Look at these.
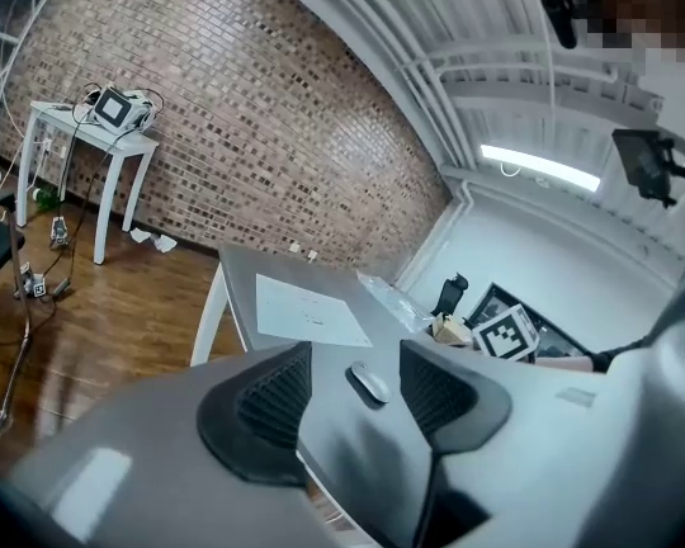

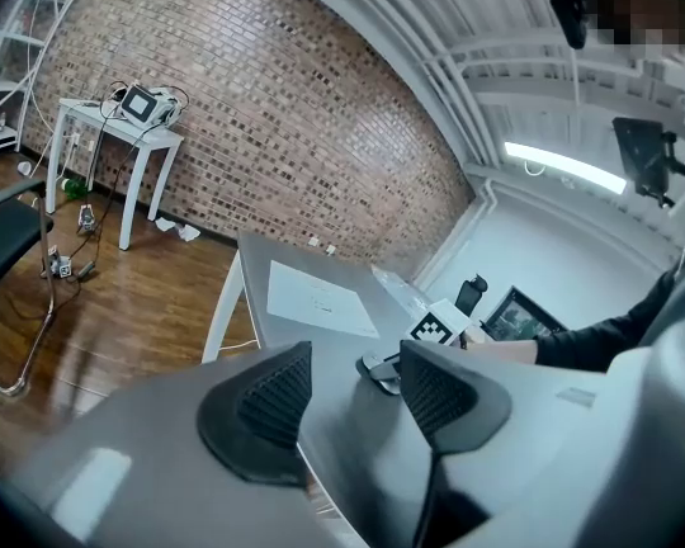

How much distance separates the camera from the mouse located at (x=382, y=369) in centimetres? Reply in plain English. About 34 centimeters from the camera.
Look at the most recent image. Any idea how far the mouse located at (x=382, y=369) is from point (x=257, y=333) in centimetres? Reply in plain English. Straight line: 24 centimeters.
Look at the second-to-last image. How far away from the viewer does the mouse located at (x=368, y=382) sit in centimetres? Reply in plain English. 37 centimeters.
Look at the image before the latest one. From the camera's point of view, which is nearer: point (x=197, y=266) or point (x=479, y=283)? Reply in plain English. That's point (x=197, y=266).
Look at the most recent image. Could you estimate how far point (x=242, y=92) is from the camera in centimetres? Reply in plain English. It's about 103 centimeters away.
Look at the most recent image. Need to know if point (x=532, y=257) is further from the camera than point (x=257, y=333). Yes.
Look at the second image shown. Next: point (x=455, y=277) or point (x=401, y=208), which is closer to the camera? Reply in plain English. Going with point (x=401, y=208).
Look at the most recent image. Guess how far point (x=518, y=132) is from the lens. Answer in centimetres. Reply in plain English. Estimated at 142 centimeters.
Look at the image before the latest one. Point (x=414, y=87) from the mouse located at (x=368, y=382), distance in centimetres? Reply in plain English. ~247 centimeters
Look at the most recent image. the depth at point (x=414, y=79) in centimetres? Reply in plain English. Looks like 132 centimeters.
